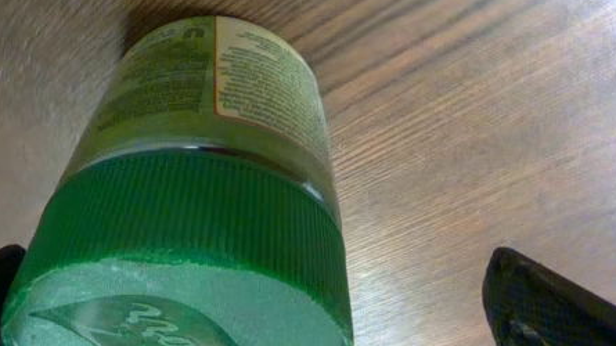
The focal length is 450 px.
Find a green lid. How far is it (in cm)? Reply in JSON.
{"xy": [184, 266], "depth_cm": 6.9}
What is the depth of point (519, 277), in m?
0.08
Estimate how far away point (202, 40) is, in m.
0.12
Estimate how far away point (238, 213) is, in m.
0.08
